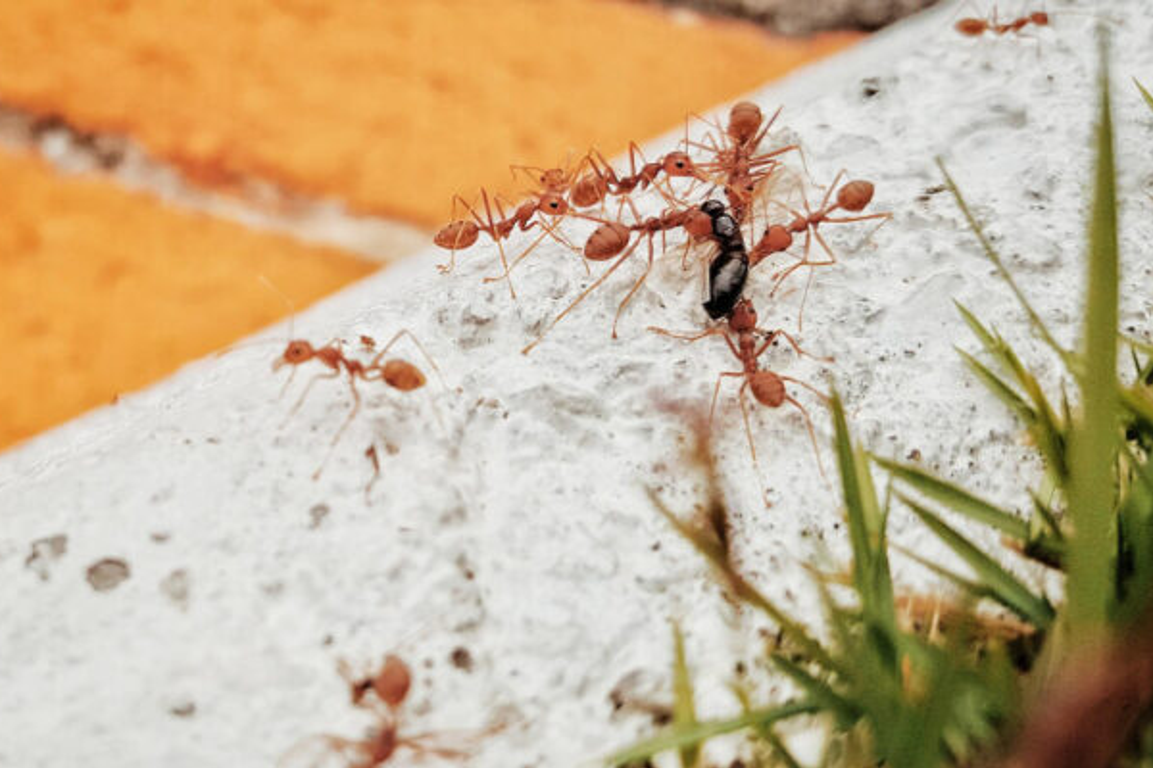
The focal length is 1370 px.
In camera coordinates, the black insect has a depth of 8.4 cm.
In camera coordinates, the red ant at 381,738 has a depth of 6.6 cm.
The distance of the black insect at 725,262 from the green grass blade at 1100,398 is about 3.2 cm.
